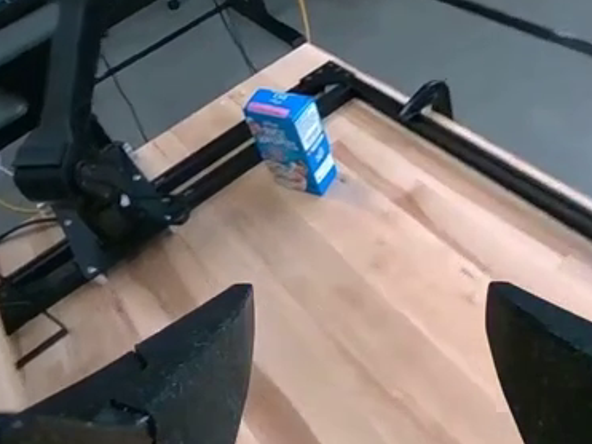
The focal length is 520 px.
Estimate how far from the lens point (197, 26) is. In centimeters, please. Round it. roughly 300 cm
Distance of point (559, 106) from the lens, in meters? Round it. roughly 1.86 m
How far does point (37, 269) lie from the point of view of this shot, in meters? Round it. roughly 0.67 m
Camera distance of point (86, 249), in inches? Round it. roughly 26 in
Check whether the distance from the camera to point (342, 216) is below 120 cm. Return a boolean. true
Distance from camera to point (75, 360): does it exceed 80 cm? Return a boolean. false
